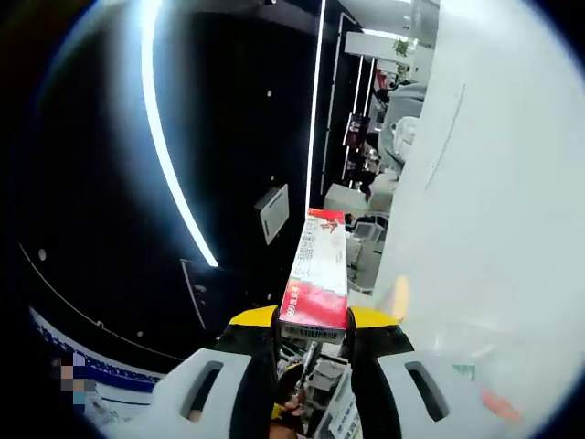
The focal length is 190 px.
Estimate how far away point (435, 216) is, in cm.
33.7
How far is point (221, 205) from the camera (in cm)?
247.0
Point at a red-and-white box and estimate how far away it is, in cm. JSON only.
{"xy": [313, 310], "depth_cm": 10.7}
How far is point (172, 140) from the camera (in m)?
1.42
